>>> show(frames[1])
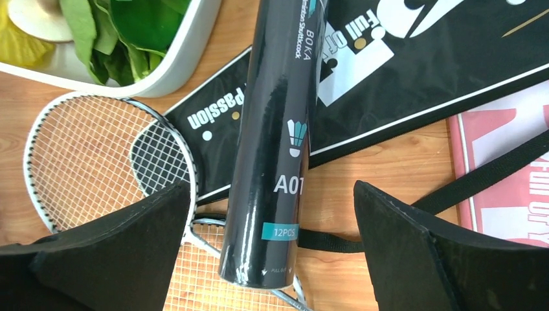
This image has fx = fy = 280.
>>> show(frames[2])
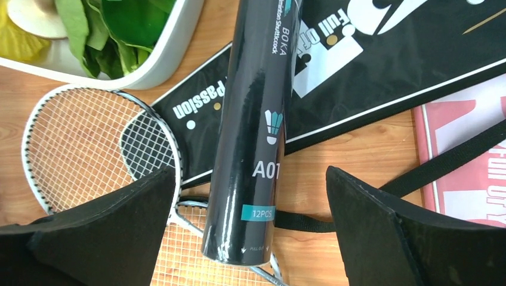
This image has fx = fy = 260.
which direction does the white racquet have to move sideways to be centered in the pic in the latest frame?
right
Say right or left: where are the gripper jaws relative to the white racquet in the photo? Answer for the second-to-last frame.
right
